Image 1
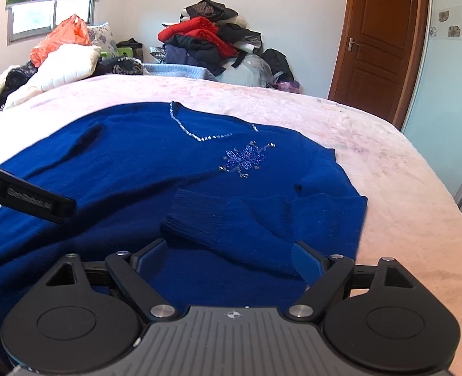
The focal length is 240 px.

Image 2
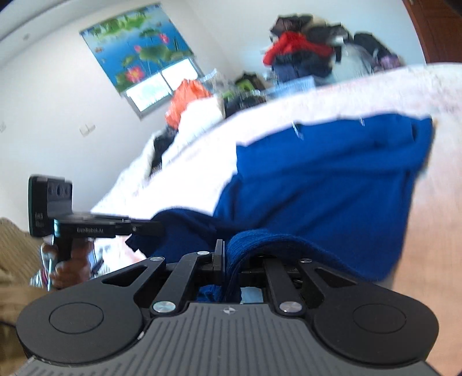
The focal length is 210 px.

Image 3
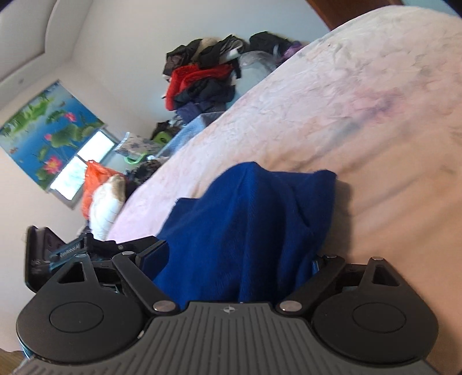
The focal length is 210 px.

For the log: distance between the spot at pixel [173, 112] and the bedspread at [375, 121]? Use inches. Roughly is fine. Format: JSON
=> {"result_in": 114}
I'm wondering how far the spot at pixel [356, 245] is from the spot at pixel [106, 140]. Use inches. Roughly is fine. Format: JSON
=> {"result_in": 121}
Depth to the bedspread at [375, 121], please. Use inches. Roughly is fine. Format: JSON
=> {"result_in": 6}
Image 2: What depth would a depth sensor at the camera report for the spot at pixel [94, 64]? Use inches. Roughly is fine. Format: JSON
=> {"result_in": 74}
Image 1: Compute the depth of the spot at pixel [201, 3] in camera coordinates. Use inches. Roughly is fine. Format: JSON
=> {"result_in": 67}
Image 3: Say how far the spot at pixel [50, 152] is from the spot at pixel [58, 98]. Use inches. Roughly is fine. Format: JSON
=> {"result_in": 34}
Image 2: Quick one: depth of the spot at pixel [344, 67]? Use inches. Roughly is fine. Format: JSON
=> {"result_in": 60}
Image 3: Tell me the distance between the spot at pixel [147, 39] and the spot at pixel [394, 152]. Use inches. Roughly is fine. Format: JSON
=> {"result_in": 110}
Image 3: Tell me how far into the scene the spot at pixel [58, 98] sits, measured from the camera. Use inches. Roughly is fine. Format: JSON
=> {"result_in": 81}
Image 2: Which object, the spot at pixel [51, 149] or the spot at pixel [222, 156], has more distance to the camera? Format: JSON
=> {"result": "spot at pixel [51, 149]"}
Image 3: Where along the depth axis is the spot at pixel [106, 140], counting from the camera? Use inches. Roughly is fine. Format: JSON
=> {"result_in": 100}
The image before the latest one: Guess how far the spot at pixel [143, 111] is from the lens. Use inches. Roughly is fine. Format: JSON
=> {"result_in": 92}
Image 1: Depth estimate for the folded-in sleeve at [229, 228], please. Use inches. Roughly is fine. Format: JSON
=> {"result_in": 9}
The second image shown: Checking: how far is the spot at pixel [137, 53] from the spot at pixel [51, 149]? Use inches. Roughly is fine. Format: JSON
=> {"result_in": 62}
